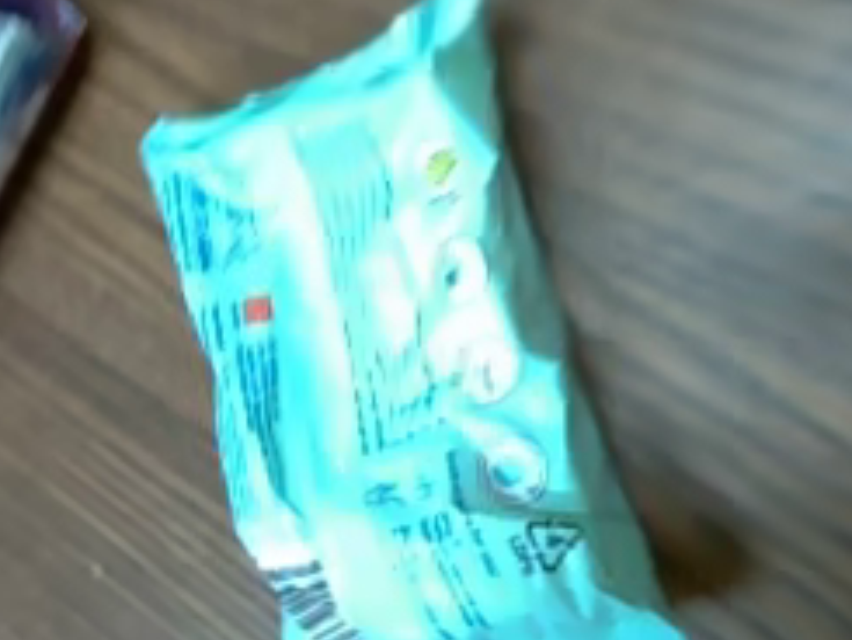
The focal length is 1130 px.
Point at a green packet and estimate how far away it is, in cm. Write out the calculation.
Pixel: (439, 533)
Edge pixels: (217, 434), (565, 324)
Span in pixels = √((565 - 217)² + (434 - 324)²) = 365 px
Actual span ≈ 6.7 cm
Distance from the camera = focal length × actual span / span in pixels = 1130 × 6.7 / 365 = 20.7 cm
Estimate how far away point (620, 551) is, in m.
0.194
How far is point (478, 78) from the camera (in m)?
0.196
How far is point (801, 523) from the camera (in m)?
0.197
